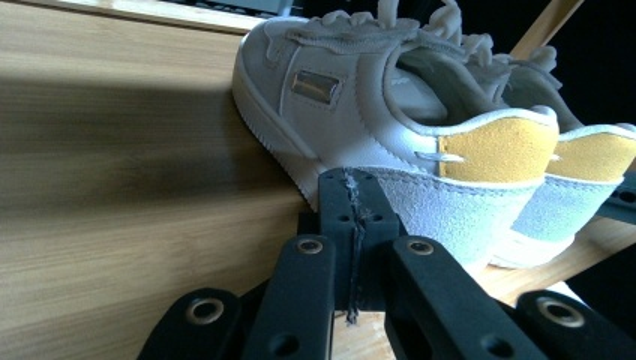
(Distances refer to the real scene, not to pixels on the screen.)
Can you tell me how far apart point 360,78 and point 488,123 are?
0.046 m

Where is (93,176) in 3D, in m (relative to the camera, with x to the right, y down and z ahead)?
(-0.079, -0.001, 0.114)

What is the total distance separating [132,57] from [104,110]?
0.144 feet

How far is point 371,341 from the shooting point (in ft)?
0.351

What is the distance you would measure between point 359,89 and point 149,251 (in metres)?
0.090

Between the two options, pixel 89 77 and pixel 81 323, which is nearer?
pixel 81 323

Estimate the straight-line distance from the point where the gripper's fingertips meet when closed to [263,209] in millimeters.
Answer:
36

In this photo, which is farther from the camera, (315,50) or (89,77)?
(89,77)

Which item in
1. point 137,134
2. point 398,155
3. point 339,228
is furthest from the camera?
point 137,134

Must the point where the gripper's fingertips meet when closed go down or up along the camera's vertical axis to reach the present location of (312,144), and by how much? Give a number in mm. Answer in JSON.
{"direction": "up", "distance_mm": 21}

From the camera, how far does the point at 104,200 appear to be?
0.359ft

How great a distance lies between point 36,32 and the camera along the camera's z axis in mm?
152

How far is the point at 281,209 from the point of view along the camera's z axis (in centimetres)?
13.3

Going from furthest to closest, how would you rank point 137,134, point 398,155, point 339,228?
point 137,134 > point 398,155 > point 339,228

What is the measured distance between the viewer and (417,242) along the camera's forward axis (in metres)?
0.072

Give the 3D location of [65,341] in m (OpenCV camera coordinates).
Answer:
(-0.063, 0.040, 0.081)

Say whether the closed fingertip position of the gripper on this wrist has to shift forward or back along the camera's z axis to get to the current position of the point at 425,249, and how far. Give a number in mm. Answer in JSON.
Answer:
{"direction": "back", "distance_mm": 43}

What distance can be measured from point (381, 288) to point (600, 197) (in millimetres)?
119

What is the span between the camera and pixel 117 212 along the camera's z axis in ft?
0.355

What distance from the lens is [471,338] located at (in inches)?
1.90

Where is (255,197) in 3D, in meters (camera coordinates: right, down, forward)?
(-0.025, 0.007, 0.133)

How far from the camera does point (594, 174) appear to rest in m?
0.130

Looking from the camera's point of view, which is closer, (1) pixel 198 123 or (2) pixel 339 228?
(2) pixel 339 228

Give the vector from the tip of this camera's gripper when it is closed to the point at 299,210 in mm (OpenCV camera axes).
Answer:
(-17, 5, 20)

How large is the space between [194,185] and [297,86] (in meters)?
0.056

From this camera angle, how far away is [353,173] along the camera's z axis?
98mm

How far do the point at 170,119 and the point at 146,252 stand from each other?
6.7 centimetres
